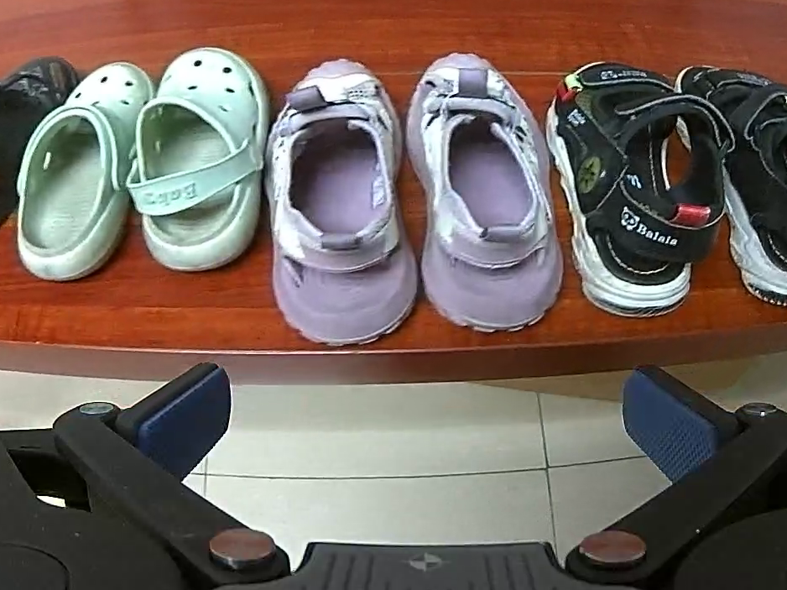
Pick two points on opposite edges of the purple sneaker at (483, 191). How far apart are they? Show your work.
True size ≈ 6.4 cm
Edges: (427, 198), (546, 185)
Size in the image = sqrt((546 - 427)^2 + (198 - 185)^2) = 120 px
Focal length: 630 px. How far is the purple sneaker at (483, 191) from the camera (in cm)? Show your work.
Depth = focal length * true size / size in the image = 630 * 6.4 / 120 = 33.6 cm
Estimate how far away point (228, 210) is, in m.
0.345
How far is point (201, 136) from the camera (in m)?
0.372
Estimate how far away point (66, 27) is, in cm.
50.9
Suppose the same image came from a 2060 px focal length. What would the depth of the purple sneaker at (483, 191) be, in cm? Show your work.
Depth = focal length * true size / size in the image = 2060 * 6.4 / 120 = 109.9 cm
